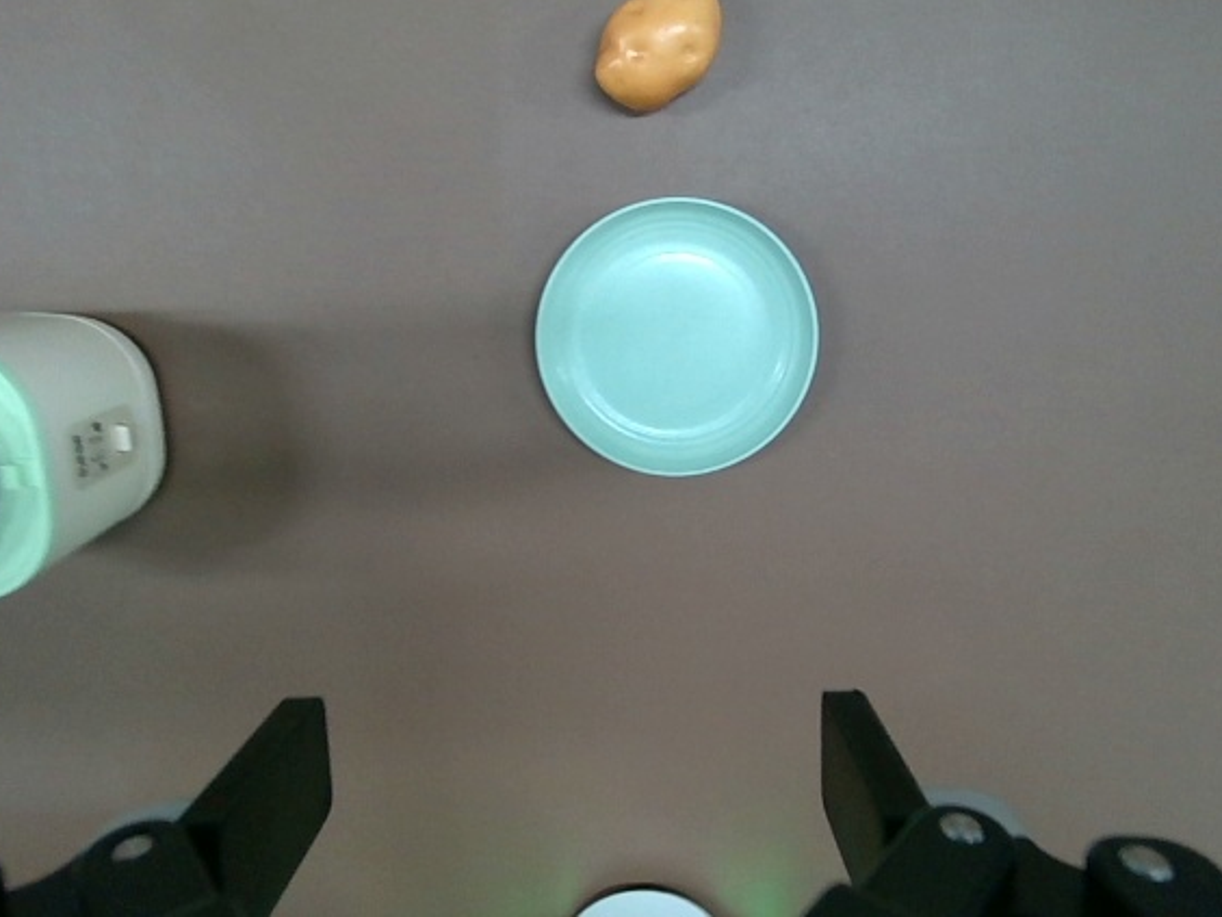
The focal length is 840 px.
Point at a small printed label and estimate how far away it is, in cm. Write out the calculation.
Position in the image: (102, 438)
Opposite edges: (91, 417), (113, 471)
Apparent size = √((113 - 91)² + (471 - 417)²) = 58 px
Physical size ≈ 4.0 cm
Distance from the camera = focal length · physical size / apparent size = 840 · 4.0 / 58 = 57.9 cm
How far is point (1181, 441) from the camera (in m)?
0.628
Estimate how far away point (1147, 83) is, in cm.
57.2
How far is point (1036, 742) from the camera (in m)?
0.686
